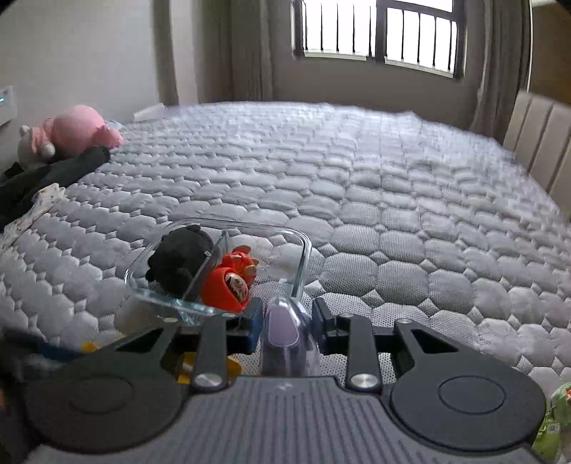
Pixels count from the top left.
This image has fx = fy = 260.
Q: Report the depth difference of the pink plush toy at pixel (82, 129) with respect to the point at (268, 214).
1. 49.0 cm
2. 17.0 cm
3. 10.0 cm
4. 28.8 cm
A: 4
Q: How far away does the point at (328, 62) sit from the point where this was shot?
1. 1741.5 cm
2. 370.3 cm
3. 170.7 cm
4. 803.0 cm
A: 3
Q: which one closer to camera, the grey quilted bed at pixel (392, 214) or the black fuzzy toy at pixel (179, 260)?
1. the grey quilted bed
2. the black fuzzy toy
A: 2
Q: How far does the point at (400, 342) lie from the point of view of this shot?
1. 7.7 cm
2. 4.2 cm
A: 1
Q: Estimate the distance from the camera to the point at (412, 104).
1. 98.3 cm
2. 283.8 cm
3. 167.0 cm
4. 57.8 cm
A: 3
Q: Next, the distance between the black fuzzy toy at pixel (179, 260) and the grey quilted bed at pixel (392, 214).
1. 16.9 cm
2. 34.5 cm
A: 2
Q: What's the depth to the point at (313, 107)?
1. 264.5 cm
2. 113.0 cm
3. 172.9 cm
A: 2
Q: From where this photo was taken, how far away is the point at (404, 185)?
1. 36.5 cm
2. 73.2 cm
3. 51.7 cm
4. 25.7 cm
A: 3
